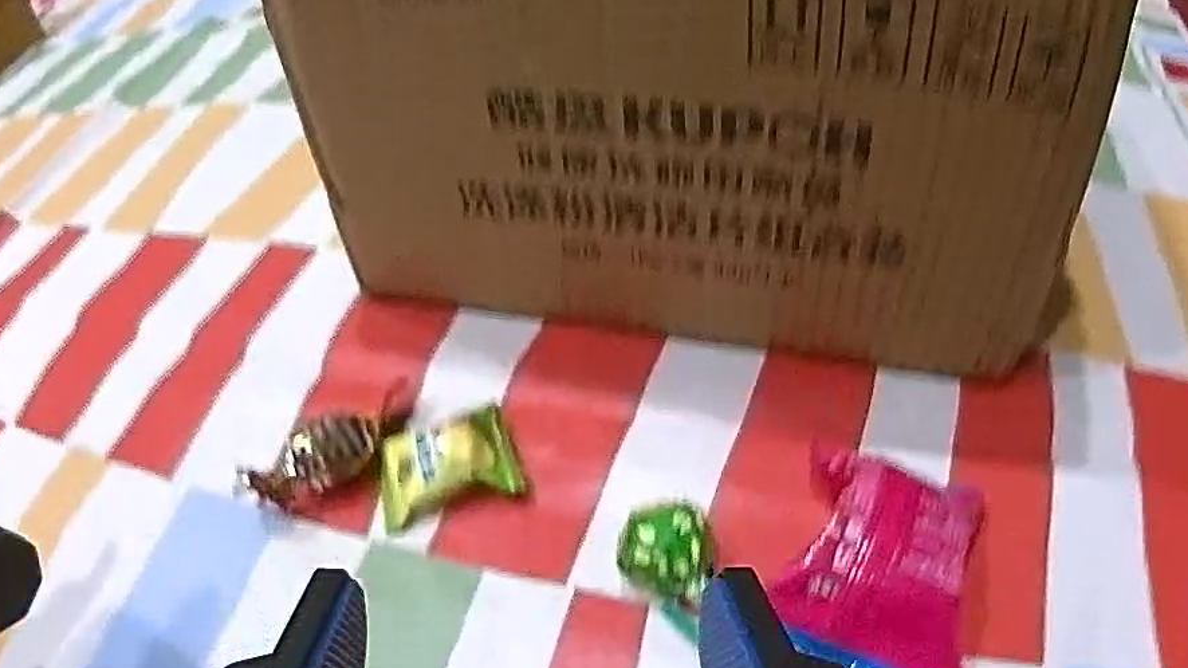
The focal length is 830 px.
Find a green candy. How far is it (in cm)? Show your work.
Pixel: (665, 545)
Edges: (665, 503), (665, 600)
Apparent size = 600 - 503 = 97 px
Actual size ≈ 2.6 cm
Distance from the camera = focal length * actual size / apparent size = 830 * 2.6 / 97 = 22.2 cm
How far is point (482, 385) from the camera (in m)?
0.28
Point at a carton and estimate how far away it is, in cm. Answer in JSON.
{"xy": [747, 67], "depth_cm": 18.6}
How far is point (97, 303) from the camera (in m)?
0.34
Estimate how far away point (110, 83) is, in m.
0.50
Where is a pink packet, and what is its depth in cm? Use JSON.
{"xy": [866, 600], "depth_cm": 18.0}
